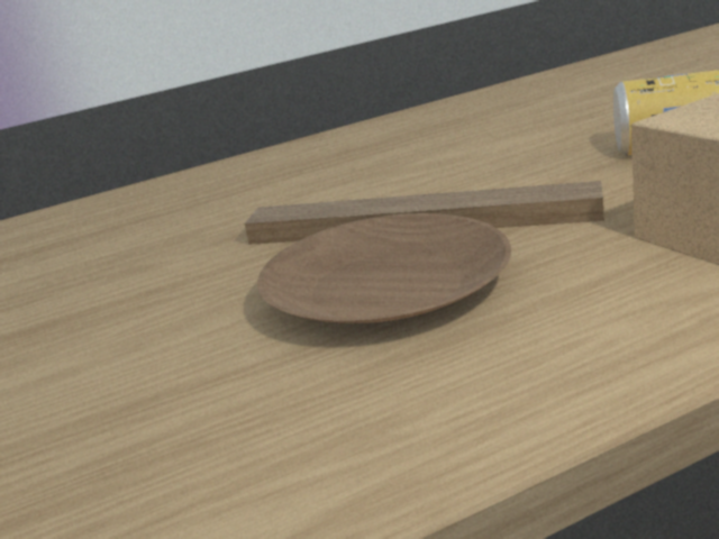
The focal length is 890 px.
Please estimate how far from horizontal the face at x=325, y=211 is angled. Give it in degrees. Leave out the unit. 0
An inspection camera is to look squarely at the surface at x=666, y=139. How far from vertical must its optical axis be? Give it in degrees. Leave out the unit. 90
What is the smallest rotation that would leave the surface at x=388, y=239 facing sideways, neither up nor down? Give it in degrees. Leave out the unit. 63
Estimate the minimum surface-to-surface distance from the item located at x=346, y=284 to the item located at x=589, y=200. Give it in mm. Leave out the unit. 8
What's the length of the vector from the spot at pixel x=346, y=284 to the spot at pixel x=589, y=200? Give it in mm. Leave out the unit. 159
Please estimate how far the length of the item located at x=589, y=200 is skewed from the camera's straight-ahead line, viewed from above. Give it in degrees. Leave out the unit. 74
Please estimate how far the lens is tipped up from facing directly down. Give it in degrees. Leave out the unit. 67
